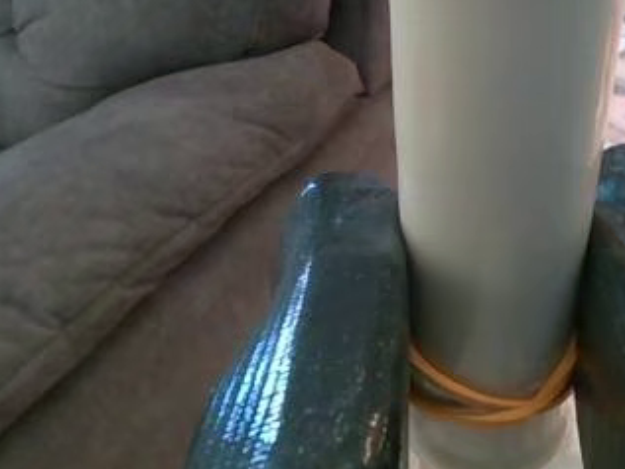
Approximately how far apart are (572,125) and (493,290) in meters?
0.02

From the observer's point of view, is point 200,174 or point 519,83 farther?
point 200,174

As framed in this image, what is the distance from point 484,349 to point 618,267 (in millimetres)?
18

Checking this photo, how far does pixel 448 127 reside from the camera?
71 millimetres

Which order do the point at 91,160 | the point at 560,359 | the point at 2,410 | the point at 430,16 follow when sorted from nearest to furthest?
the point at 430,16, the point at 560,359, the point at 2,410, the point at 91,160

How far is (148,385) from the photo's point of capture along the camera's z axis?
655 mm

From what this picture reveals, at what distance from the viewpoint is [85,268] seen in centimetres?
59.6

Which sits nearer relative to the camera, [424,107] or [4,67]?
[424,107]

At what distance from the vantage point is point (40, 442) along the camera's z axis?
0.58 metres

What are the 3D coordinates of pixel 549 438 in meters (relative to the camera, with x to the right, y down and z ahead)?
(0.029, 0.025, 0.098)

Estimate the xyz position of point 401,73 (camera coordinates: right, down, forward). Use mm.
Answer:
(8, -15, 74)

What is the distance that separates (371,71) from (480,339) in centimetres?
79.2

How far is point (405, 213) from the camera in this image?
8.2 cm

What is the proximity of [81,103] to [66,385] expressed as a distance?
0.36 meters

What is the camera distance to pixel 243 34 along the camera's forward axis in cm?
77.3

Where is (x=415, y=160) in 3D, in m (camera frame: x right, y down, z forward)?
(0.010, -0.007, 0.077)

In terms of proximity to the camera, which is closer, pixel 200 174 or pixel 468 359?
pixel 468 359

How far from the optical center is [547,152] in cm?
7.0

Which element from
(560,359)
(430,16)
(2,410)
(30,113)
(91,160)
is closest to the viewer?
(430,16)

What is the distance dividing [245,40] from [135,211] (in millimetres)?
232

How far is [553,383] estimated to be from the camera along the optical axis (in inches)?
3.54

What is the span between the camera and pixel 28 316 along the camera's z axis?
22.30 inches

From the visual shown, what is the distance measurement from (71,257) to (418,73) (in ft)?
1.82
